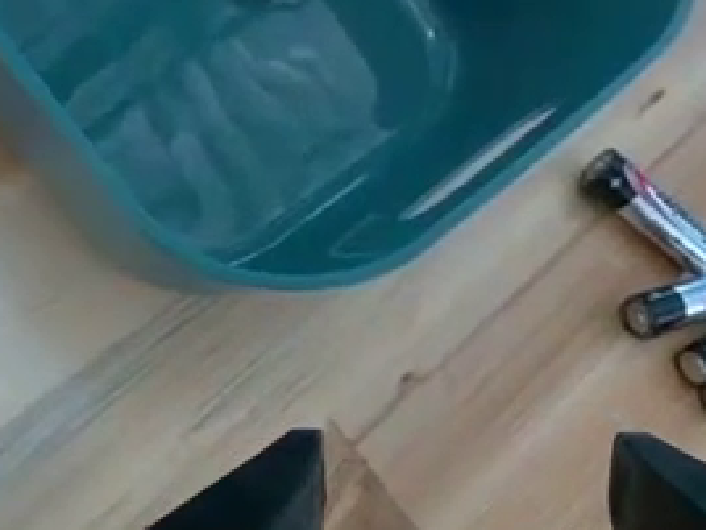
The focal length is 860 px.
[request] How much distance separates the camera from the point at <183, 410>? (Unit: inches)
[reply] 7.8 inches.
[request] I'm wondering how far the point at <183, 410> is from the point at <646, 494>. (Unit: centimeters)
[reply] 13.0 centimeters.
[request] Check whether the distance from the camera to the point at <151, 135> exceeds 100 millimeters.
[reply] Yes.
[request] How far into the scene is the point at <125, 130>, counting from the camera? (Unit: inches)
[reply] 8.0 inches.
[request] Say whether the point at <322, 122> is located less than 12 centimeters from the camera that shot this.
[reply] No.
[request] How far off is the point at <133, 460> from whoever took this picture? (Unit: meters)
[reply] 0.192 meters.
